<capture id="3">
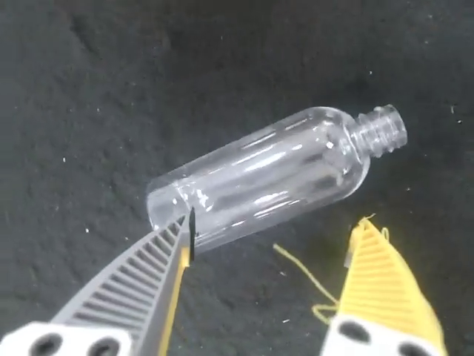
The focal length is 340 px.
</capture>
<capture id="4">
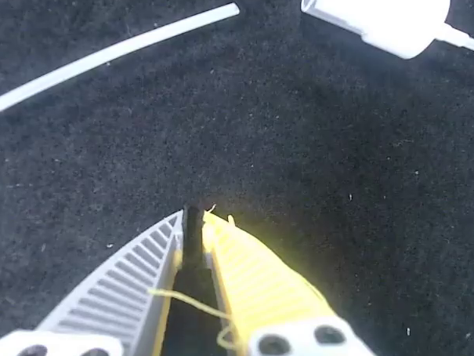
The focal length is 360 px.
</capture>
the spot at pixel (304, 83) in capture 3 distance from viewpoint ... 0.164m.
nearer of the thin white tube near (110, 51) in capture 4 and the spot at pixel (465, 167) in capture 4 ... The thin white tube near (110, 51) in capture 4.
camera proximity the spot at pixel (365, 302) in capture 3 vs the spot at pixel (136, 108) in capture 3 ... The spot at pixel (365, 302) in capture 3.
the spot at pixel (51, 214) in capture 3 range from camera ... 0.215m.
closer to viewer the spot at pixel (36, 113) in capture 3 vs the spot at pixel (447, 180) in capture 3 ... The spot at pixel (447, 180) in capture 3.
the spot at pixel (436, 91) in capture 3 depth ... 0.149m.
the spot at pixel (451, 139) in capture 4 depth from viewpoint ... 0.143m.
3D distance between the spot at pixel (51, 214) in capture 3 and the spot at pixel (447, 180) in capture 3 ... 0.224m.
